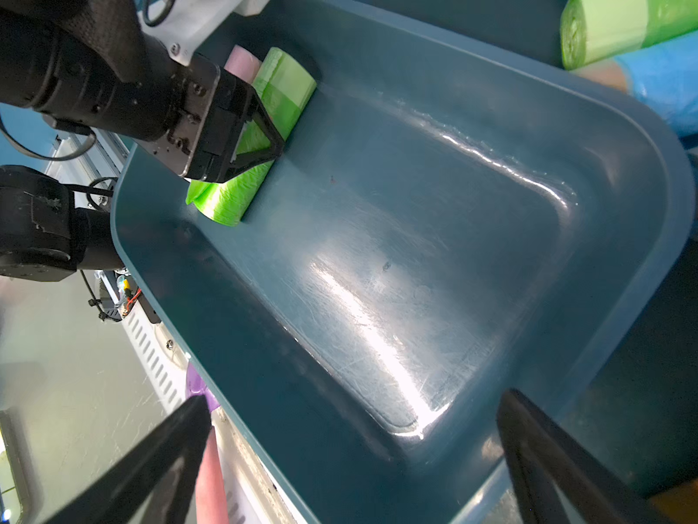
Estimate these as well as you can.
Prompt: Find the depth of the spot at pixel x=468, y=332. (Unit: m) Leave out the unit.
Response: 0.207

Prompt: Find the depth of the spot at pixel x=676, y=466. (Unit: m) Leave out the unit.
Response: 0.166

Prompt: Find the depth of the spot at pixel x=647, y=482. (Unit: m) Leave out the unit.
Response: 0.170

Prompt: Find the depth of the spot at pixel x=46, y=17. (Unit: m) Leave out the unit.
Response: 0.114

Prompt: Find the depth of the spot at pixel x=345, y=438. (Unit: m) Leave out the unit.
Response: 0.211

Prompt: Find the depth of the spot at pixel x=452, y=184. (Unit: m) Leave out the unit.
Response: 0.217

